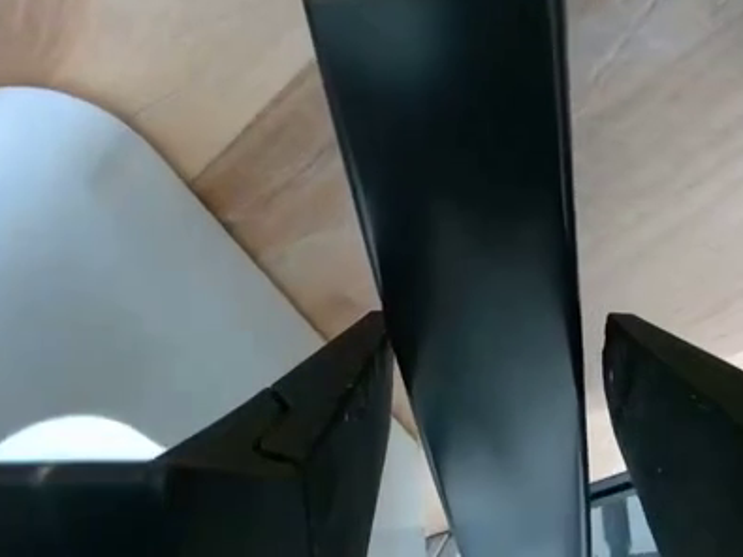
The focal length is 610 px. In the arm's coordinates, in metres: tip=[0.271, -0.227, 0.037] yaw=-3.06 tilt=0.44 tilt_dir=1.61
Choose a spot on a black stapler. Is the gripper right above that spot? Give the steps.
Black stapler: pixel (448, 219)
Spot straight below the gripper: (493, 330)
Gap right in the picture ≈ -0.008 m
Gap up in the picture ≈ 0.033 m
Picture right, in the arm's axes = (cos(yaw), sin(yaw)) = (cos(-3.06), sin(-3.06)) = (-0.997, -0.082)
Picture up, in the arm's axes = (-sin(yaw), cos(yaw)) = (0.082, -0.997)
Move = gap right × picture right + gap up × picture up = -0.008 × (-0.997, -0.082) + 0.033 × (0.082, -0.997) = (0.011, -0.032) m
New position = tip + move = (0.271, -0.227) + (0.011, -0.032) = (0.282, -0.259) m
Distance to move = √(0.011² + (-0.032)²) = 0.034 m
Lined up (within 0.02 m)? 0.034 ≥ 0.02, so no
